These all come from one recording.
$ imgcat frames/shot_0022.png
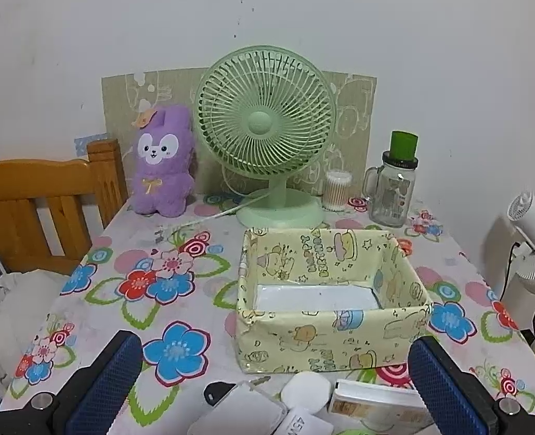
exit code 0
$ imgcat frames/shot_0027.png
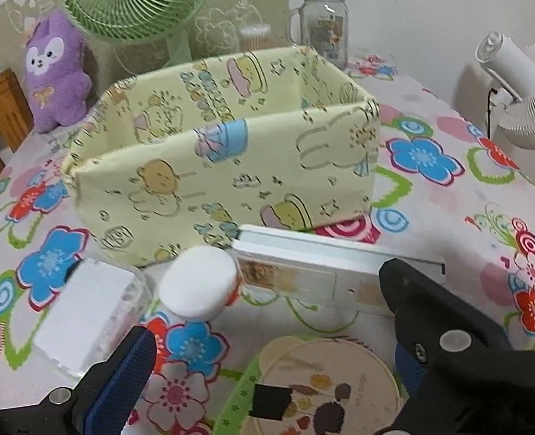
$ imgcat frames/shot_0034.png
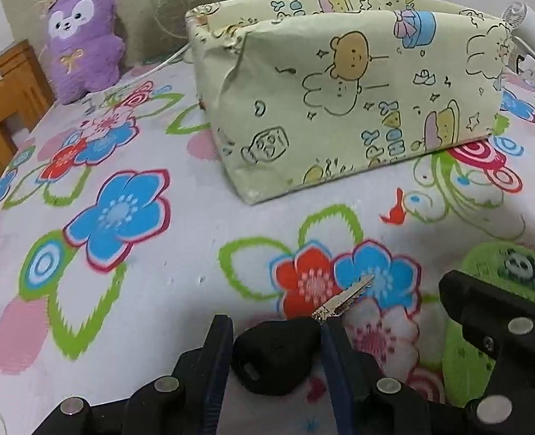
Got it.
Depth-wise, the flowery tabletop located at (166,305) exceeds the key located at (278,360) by 3.6 cm.
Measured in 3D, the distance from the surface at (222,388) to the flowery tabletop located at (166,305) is 6.7 cm.
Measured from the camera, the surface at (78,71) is 39.7 cm away.
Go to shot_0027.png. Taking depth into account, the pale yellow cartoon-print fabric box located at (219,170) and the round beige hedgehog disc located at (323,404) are 13.6 cm apart.
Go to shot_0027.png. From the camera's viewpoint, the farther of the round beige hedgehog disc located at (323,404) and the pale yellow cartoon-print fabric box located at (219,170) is the pale yellow cartoon-print fabric box.
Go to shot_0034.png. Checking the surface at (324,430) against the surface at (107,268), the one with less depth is the surface at (324,430).
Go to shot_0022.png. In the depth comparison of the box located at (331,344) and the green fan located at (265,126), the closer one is the box.
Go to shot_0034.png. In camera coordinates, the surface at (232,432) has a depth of 10.1 cm.
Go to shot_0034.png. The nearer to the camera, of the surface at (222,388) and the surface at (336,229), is the surface at (222,388).
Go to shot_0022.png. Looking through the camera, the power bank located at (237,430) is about 23.7 cm away.
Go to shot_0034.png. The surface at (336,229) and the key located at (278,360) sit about 7.8 cm from each other.
